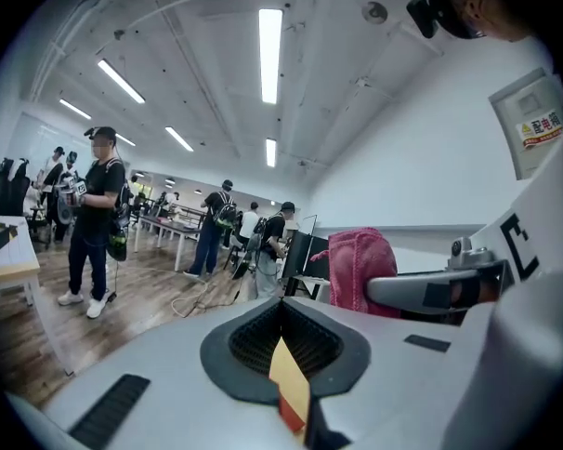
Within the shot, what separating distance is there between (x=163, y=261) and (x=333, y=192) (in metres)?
3.715

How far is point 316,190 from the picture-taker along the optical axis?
4.154 metres

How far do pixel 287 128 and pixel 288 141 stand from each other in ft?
1.398

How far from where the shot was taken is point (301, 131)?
8.805 ft

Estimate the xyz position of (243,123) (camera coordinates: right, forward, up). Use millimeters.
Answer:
(-901, 2906, 2468)

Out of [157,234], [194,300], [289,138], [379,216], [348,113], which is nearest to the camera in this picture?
[379,216]

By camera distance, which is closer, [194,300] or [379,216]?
[379,216]

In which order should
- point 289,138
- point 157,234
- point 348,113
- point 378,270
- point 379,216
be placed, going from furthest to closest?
point 157,234 > point 289,138 > point 348,113 > point 379,216 > point 378,270

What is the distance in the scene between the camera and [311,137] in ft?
9.001

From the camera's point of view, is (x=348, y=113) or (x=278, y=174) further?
(x=278, y=174)

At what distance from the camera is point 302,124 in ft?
8.091

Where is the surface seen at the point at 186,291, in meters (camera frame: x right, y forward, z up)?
(-1.377, 1.683, -0.963)

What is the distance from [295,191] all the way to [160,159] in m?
5.626

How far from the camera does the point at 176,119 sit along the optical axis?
9.519 feet

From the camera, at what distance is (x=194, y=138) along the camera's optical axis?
3.879 metres

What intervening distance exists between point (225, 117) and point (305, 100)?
1991mm

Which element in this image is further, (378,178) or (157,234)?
(157,234)

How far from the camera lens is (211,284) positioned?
216.6cm

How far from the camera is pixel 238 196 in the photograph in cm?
508.7

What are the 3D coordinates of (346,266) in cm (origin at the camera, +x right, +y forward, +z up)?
(7.2, 14.5, -4.6)

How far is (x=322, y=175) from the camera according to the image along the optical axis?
3856 millimetres

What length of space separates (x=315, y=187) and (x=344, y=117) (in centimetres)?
248.0

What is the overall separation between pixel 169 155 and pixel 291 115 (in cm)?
509.2
